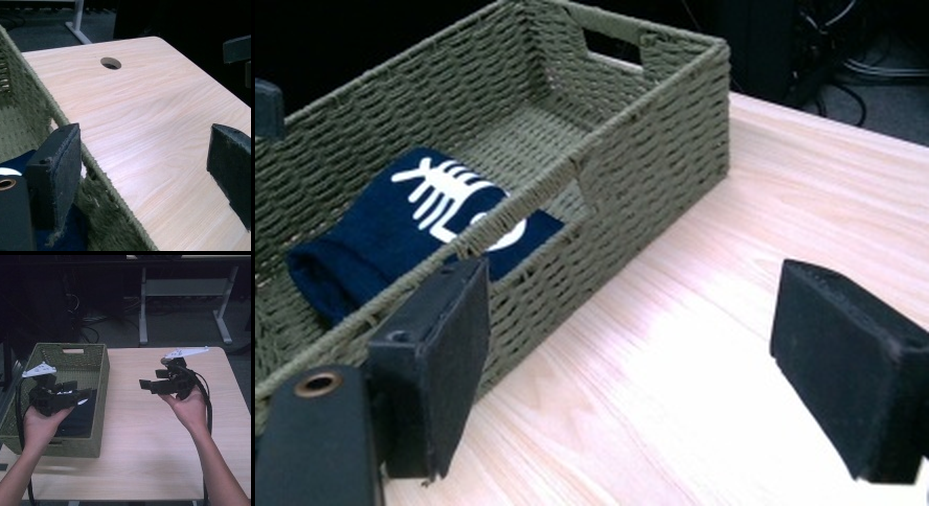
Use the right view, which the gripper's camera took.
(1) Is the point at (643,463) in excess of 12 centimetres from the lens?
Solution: Yep
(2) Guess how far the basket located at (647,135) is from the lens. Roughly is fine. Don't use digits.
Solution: Thirty-one centimetres
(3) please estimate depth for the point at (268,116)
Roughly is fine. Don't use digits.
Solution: Twenty centimetres
